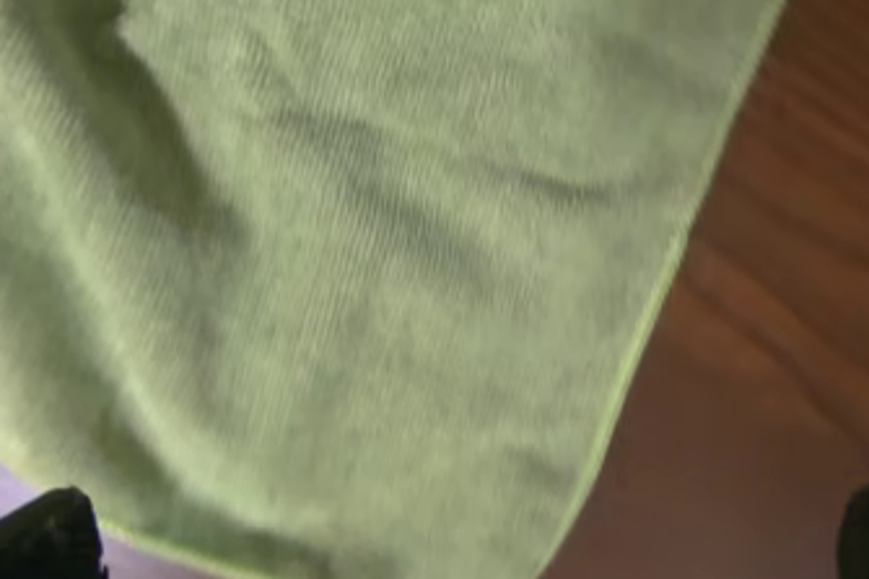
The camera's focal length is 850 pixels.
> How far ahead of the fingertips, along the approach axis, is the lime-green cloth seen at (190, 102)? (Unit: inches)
6.2 inches
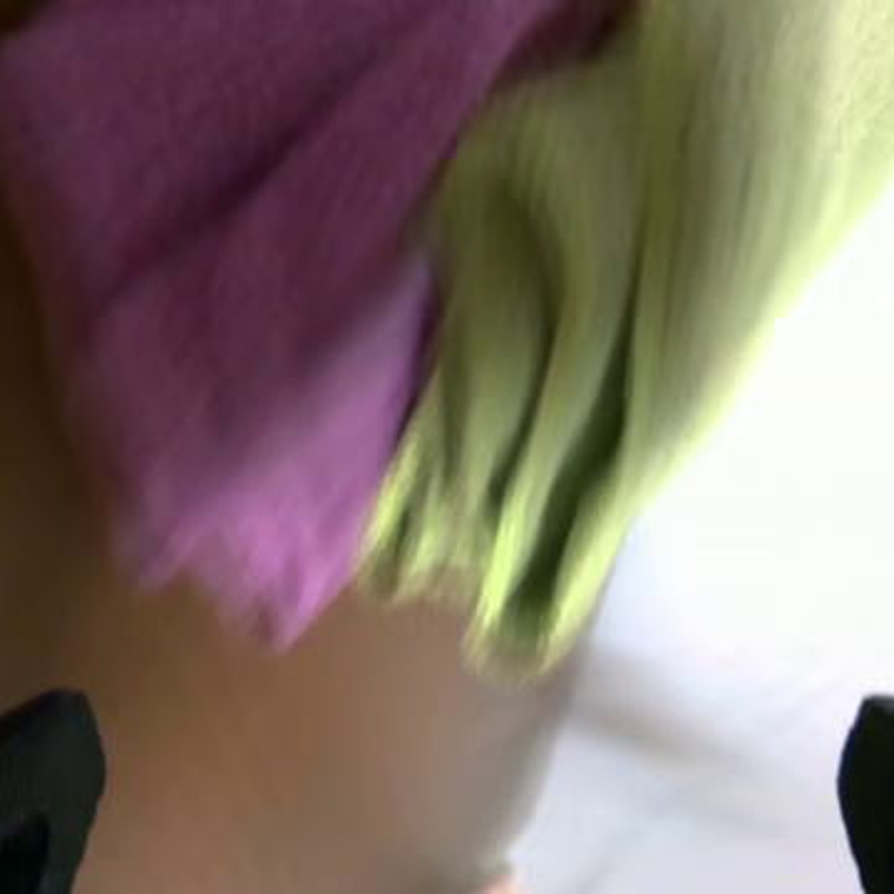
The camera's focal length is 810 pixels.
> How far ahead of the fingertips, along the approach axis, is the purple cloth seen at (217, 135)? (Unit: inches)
1.8 inches
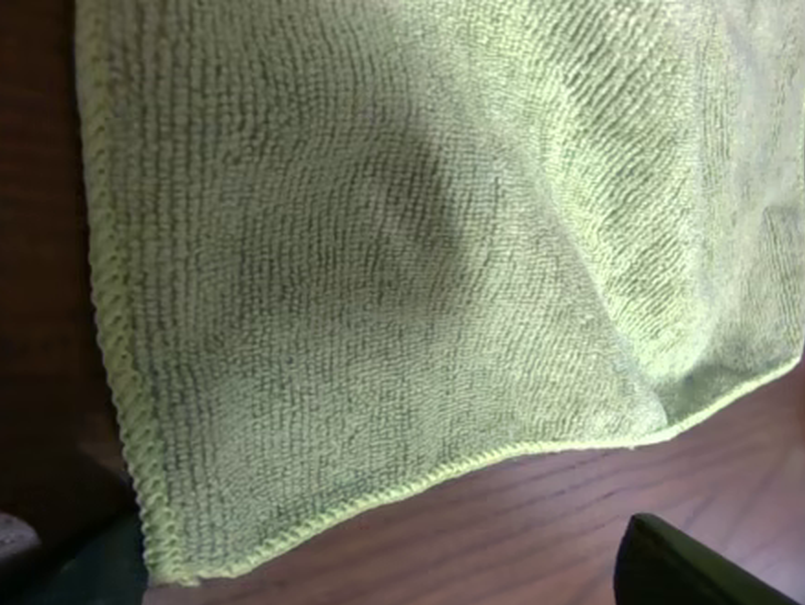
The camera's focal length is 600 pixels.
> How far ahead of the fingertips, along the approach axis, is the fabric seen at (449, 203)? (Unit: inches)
1.9 inches
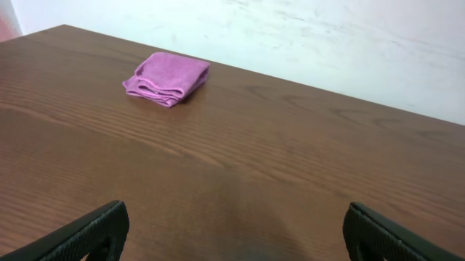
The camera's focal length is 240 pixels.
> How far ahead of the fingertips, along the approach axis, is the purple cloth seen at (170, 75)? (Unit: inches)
14.6 inches
